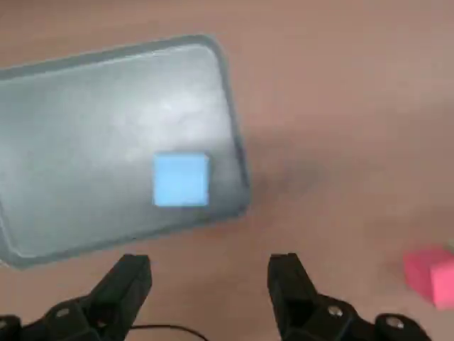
required jaw opening for the light-blue foam cube at (181,180) = 6.4 cm
lens-to-light-blue foam cube at (181,180) distance = 31.6 cm
the pinkish-red cube at (428,273) camera depth = 39.9 cm
the gray tray depth estimate = 35.4 cm
